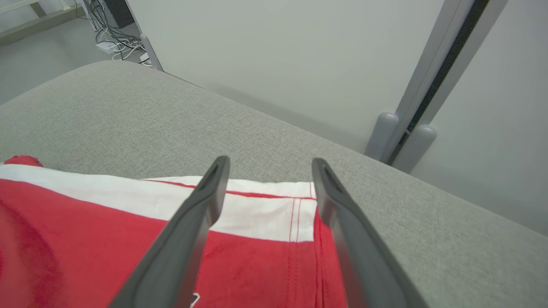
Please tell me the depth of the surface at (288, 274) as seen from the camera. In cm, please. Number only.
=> 13.5
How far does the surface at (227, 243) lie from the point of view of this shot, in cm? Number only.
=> 15.1
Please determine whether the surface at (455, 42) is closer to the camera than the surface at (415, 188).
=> No
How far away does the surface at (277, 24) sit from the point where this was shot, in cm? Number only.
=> 46.2
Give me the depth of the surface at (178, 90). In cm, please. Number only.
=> 33.6
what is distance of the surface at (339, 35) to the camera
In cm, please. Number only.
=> 39.8
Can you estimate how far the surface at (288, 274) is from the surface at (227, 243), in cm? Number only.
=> 4.8
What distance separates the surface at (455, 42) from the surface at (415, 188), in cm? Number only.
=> 27.5
